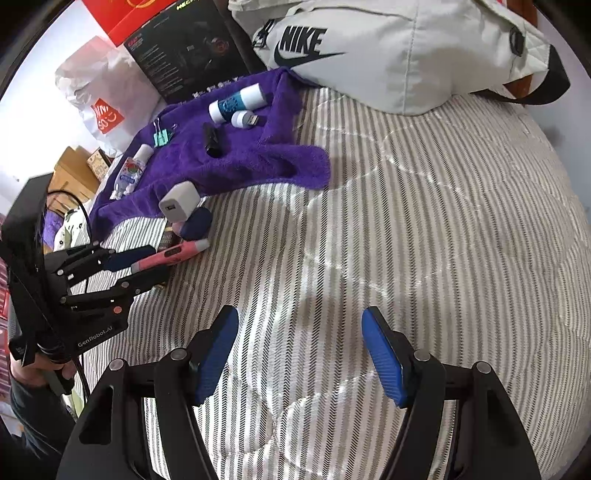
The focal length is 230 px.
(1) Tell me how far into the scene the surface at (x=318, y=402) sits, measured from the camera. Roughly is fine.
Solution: Roughly 12 cm
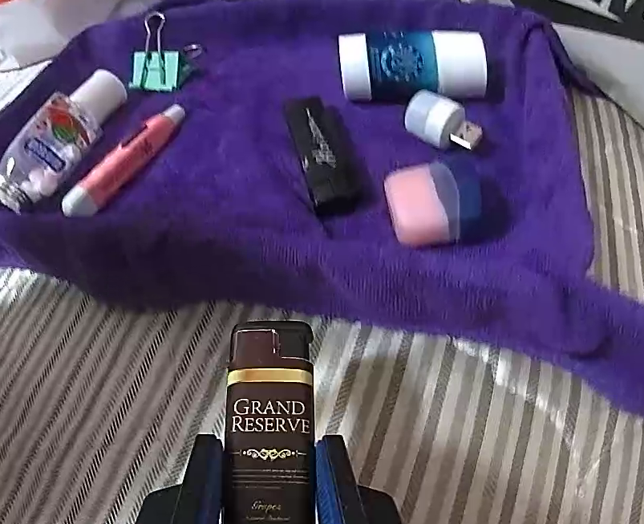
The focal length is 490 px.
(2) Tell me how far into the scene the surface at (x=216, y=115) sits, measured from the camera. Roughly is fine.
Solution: Roughly 27 cm
